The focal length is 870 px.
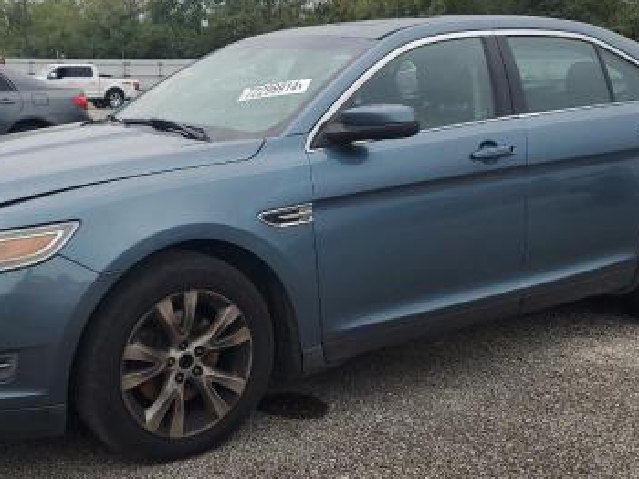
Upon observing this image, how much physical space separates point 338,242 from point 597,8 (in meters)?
57.7

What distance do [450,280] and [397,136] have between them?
68cm

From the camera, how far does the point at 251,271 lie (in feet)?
10.4

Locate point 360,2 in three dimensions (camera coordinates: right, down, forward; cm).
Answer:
(332, -1932, 7138)

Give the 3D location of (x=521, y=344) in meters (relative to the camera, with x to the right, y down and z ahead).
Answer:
(0.97, 0.51, 4.29)

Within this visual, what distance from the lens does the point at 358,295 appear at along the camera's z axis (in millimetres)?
3349

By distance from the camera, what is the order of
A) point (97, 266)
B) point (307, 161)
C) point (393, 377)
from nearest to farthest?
point (97, 266) < point (307, 161) < point (393, 377)

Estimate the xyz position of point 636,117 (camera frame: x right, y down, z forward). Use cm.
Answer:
(152, -58, 428)

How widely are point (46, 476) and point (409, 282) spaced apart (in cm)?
153

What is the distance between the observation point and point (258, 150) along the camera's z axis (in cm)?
320

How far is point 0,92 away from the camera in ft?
33.1

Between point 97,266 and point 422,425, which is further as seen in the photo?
point 422,425

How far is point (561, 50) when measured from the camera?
13.8 feet

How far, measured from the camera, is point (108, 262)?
2762mm

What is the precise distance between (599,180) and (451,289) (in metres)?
0.99

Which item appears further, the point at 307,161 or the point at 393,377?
the point at 393,377

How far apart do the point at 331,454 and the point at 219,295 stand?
697 mm

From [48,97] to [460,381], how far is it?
7.82m

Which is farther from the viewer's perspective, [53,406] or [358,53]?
[358,53]

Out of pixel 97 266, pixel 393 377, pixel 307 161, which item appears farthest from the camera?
pixel 393 377

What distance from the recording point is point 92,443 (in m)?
3.16

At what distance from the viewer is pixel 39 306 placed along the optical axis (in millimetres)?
2668

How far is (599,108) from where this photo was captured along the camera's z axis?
4.21 metres
